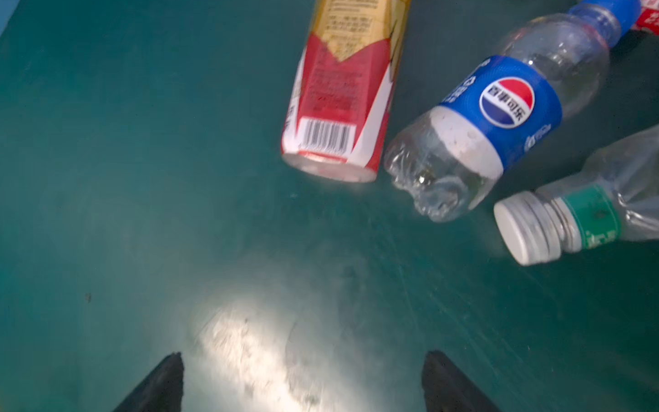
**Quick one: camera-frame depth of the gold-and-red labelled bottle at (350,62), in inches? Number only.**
7

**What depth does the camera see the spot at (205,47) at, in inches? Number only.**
11

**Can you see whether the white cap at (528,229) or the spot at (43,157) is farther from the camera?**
spot at (43,157)

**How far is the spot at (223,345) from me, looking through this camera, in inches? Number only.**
10

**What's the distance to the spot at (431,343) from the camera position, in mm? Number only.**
233

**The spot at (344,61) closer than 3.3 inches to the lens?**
no

